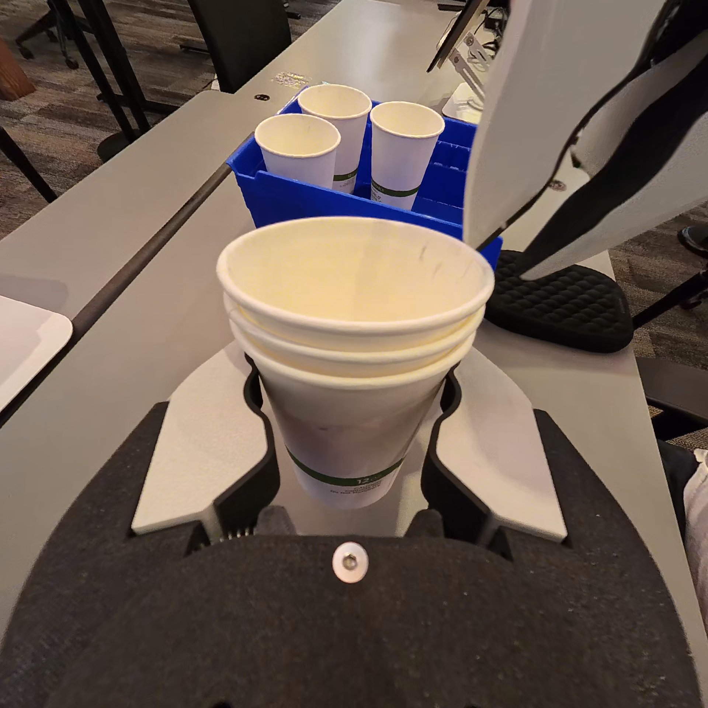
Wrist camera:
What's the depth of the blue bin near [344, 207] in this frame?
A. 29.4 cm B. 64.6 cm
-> A. 29.4 cm
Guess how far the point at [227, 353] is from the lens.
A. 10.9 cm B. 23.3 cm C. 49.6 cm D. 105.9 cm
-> A. 10.9 cm
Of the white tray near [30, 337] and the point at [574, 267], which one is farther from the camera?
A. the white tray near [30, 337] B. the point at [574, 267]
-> B. the point at [574, 267]
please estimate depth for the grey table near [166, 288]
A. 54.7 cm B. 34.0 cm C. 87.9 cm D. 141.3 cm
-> B. 34.0 cm
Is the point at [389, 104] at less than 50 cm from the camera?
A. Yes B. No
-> A. Yes
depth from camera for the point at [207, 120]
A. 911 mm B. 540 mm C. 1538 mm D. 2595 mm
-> B. 540 mm
